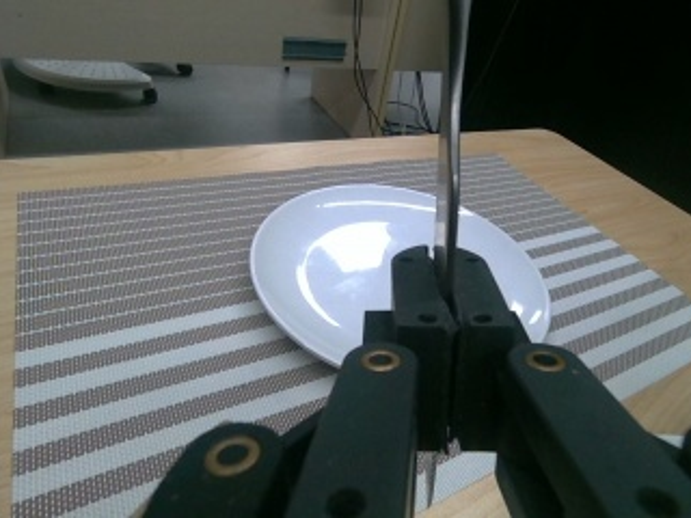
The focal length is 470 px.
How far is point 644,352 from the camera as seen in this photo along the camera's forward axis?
0.304 m

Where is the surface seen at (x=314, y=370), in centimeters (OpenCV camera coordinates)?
(-1.6, 6.1, 25.8)

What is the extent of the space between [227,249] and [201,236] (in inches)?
0.90

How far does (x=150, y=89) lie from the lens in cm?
183.7

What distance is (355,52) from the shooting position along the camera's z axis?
1544mm

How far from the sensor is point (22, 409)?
221 millimetres

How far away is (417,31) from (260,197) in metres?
1.459

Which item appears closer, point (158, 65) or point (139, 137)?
point (139, 137)

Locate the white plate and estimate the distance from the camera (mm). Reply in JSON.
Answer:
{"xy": [361, 260], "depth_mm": 334}

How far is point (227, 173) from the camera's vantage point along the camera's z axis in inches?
15.94

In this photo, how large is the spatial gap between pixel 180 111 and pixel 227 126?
0.206m

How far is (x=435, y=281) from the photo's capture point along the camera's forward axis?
0.094 meters

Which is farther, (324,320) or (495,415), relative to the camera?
(324,320)

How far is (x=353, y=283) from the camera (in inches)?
12.34

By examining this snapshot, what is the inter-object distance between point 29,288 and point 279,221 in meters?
0.149

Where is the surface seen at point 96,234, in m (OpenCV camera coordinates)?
(-0.163, -0.016, 0.321)

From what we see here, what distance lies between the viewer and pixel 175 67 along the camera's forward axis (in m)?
2.182

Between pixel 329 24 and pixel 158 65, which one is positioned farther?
pixel 158 65
